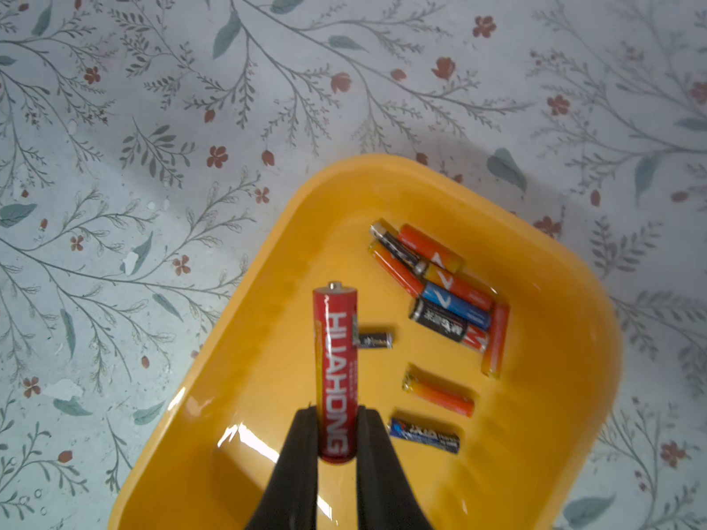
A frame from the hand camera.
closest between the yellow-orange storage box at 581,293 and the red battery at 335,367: the red battery
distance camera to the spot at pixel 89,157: 22.3 cm
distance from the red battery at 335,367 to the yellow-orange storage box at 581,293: 12.5 cm
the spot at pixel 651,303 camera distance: 20.1 cm
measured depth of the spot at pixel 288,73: 22.5 cm
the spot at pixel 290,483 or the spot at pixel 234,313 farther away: the spot at pixel 234,313
